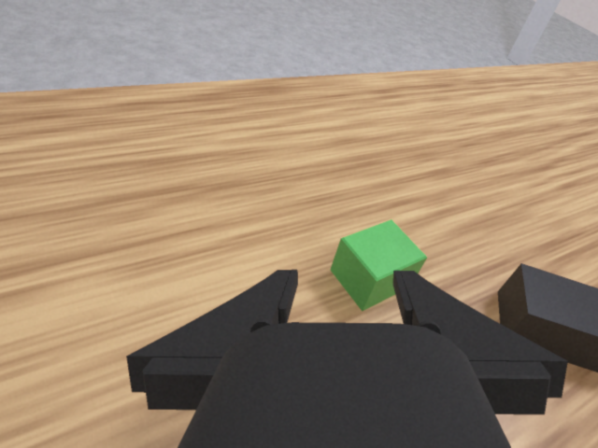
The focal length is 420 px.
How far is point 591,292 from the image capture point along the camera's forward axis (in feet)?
0.608

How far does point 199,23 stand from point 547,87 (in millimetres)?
2254

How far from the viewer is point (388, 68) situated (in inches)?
93.01

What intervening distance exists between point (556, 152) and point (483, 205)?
12.4 centimetres

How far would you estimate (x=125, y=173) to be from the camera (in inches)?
8.92

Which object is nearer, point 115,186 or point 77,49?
point 115,186

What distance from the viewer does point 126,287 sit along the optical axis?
0.179 meters

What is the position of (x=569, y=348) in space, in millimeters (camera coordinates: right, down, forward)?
(122, 56, 178)

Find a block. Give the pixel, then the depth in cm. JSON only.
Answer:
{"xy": [375, 262], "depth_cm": 17.6}

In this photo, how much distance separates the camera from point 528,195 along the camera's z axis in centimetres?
27.5

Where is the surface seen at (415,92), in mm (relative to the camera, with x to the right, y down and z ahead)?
(102, -114, 355)

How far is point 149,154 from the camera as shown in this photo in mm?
240

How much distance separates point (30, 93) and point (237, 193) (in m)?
0.141

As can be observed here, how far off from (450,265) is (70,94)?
0.245 metres

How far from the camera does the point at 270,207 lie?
22.6 cm

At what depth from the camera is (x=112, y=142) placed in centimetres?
24.2
